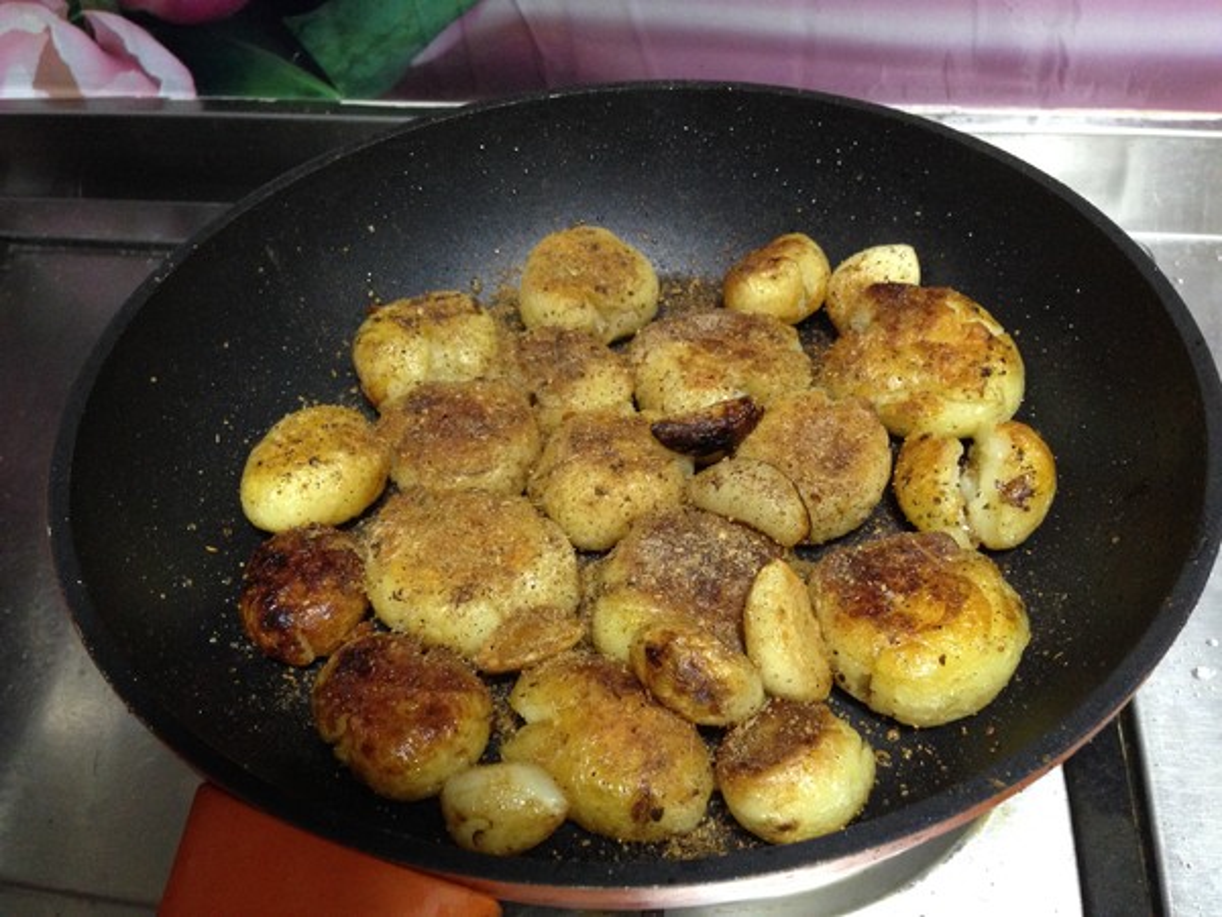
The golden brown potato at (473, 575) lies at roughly 0.390 meters from the camera.
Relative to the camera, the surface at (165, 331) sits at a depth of 0.423 meters.
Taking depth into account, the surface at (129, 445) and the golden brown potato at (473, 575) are 0.089 meters apart.
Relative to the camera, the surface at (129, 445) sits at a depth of 0.408 meters.
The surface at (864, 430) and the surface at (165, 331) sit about 0.170 meters from each other.
